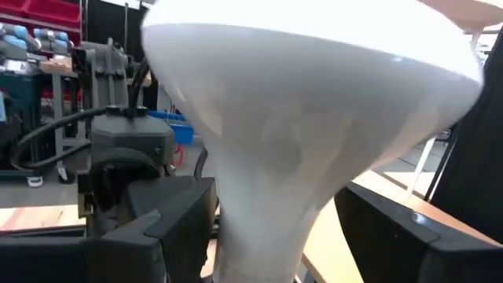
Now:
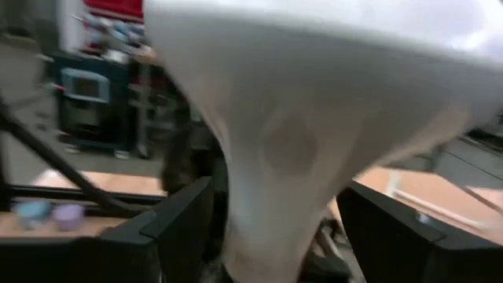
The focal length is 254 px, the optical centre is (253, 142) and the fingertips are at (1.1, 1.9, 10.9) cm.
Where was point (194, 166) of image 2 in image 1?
[110, 186]
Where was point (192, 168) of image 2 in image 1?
[112, 188]
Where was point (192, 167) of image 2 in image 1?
[111, 187]
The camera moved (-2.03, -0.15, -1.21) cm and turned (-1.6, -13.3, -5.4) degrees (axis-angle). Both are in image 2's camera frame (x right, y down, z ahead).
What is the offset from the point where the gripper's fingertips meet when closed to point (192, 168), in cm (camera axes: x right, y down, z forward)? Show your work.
Match in image 1: (112, 188)
Lens distortion: small, but the point shifts too little to triangulate reliably
Depth: about 31.9 cm
Right of the camera = (x - centre x) * depth / focal length = (192 - 253) * 31.9 / 254 = -7.7 cm
Down from the camera = (y - centre y) * depth / focal length = (168 - 142) * 31.9 / 254 = 3.3 cm
Offset = (right, down, depth) - fingertips = (-7.7, 3.3, 31.9) - (1.1, 1.9, 10.9) = (-8.8, 1.4, 21.0) cm
Is that point where the fingertips would close? no
